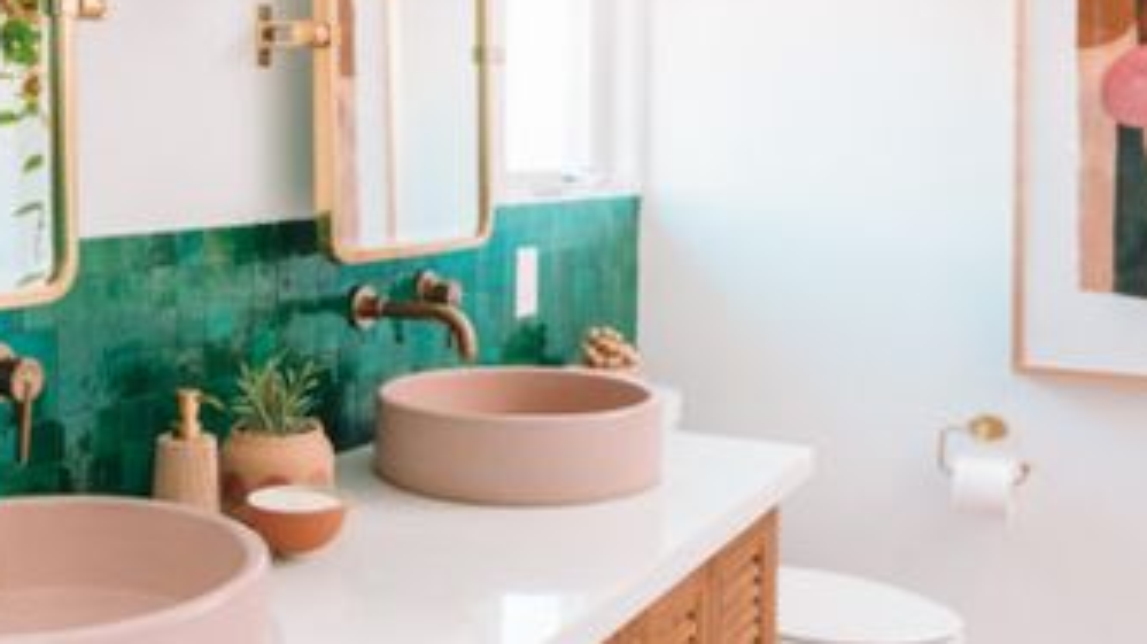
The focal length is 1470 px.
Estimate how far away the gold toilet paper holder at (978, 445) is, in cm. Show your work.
Edge pixels: (938, 462), (1029, 462)
Physical size ≈ 17.6 cm
Size in the image = 1029 - 938 = 91 px
Distance from the camera = focal length · physical size / size in the image = 1470 · 17.6 / 91 = 284.3 cm
